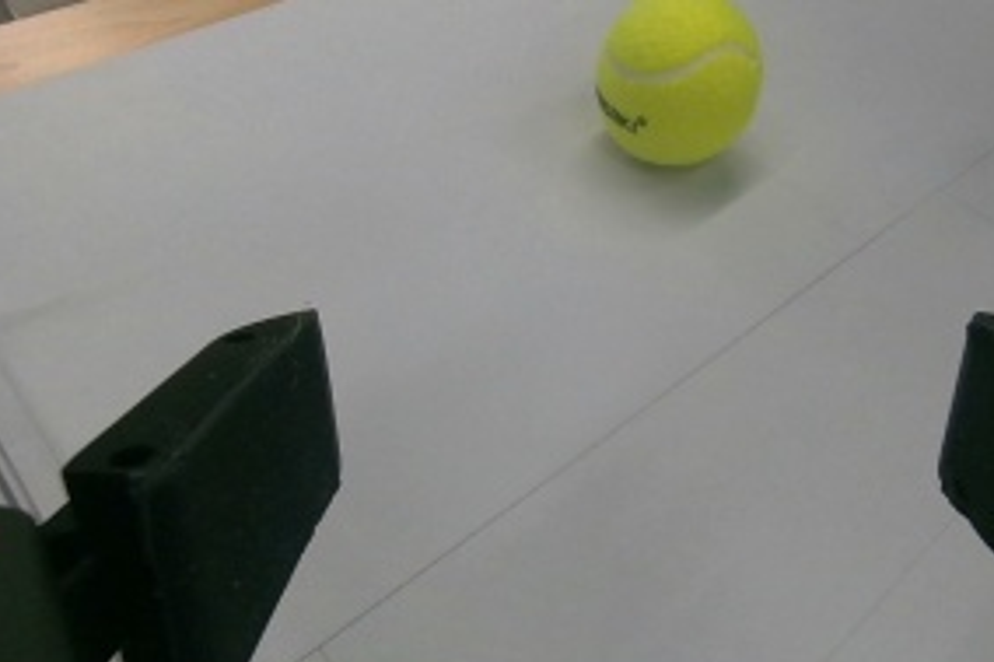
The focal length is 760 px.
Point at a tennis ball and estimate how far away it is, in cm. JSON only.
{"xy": [680, 50], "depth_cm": 27.4}
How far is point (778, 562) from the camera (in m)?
0.222
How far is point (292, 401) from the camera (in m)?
0.090
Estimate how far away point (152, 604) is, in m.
0.069
